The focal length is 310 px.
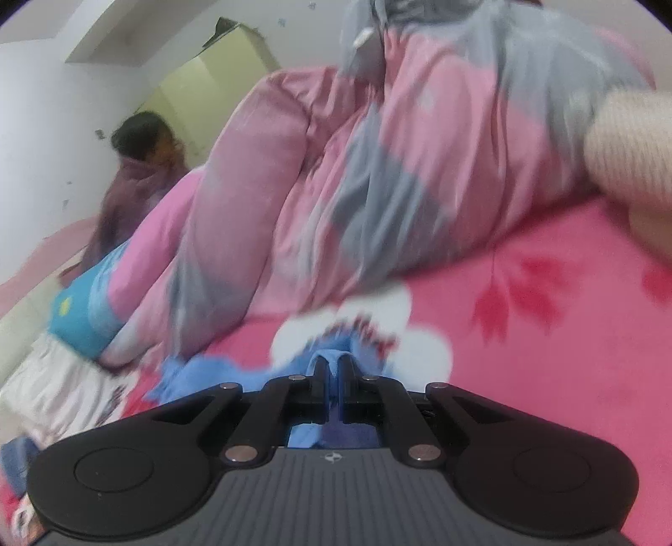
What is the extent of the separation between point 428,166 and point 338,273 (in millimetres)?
159

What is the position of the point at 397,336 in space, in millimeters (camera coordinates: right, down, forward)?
(62, 47, 303)

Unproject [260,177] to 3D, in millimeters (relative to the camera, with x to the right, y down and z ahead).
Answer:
(-107, -162, 433)

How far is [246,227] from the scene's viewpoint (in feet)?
1.436

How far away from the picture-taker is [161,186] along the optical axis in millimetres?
940

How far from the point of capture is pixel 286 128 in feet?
1.417

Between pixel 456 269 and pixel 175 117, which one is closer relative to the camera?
pixel 456 269

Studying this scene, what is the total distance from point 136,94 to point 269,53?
112.3 centimetres

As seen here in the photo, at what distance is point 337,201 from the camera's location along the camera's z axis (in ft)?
1.130

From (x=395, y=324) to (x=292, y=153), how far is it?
0.297 metres

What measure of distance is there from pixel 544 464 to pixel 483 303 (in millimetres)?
248

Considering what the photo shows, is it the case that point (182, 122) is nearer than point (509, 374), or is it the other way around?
point (509, 374)

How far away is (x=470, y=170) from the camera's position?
280 mm

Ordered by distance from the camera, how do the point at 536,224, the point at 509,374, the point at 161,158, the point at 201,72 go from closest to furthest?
the point at 509,374, the point at 536,224, the point at 161,158, the point at 201,72

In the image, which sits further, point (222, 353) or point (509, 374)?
point (222, 353)

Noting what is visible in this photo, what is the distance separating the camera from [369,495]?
1.85 inches

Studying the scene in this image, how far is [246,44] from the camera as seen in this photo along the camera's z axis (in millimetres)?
1479

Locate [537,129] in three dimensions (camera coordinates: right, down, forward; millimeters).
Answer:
(221, -172, 256)

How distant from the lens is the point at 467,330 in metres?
0.260

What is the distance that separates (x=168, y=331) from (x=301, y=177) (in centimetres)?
32.5

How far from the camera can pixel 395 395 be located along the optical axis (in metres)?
0.084

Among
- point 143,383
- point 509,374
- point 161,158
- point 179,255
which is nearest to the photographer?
point 509,374

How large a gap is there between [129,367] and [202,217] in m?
0.456
